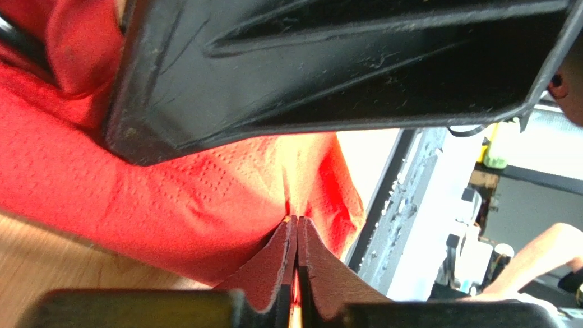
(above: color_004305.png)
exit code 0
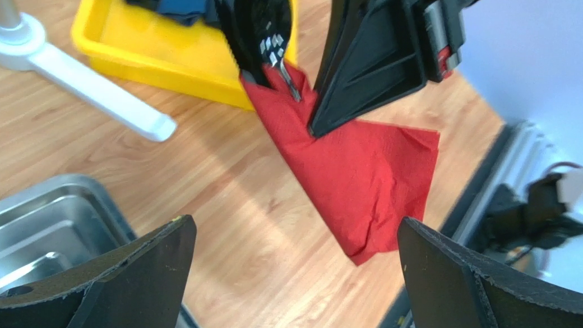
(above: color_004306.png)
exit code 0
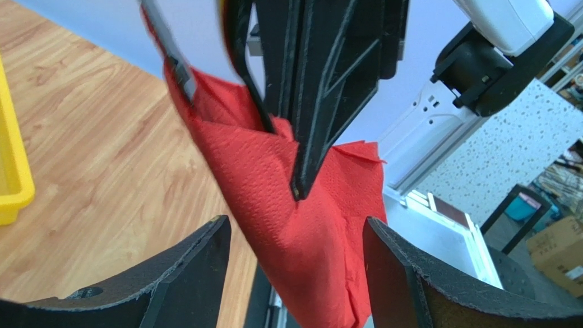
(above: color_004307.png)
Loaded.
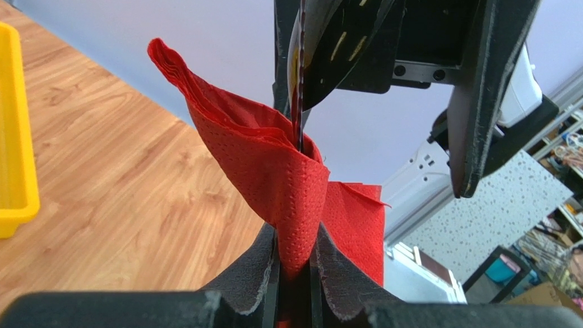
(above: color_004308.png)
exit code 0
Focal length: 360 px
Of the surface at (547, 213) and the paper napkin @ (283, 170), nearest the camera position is the paper napkin @ (283, 170).
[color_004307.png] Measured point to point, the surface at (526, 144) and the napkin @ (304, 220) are 2.648 meters apart.
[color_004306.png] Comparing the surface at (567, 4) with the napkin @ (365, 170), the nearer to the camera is the napkin @ (365, 170).
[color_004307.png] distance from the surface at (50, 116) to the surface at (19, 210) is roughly 0.177 meters
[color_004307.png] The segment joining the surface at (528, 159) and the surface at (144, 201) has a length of 2.552 meters.
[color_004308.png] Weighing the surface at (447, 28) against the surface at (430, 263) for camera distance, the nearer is the surface at (447, 28).
